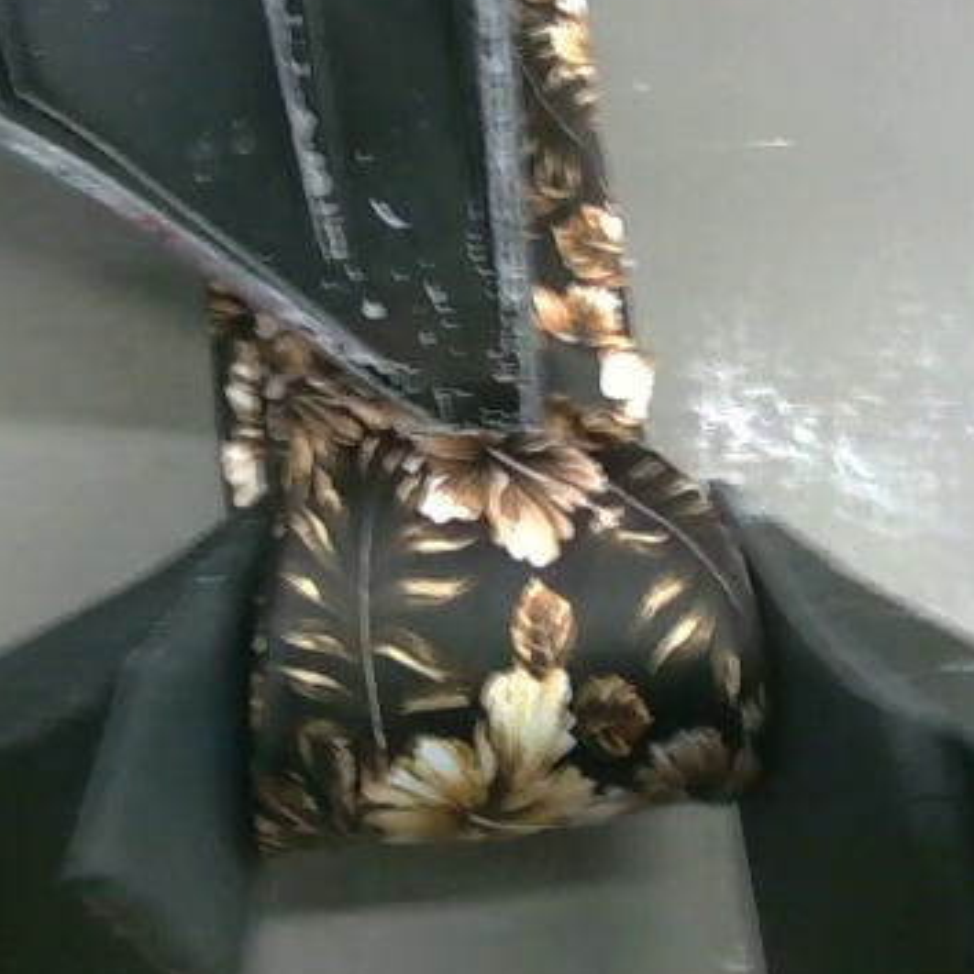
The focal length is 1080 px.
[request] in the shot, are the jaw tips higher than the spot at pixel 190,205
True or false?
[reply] False
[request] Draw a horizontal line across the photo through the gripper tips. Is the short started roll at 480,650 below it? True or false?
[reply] True
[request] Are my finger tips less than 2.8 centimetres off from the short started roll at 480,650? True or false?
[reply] False
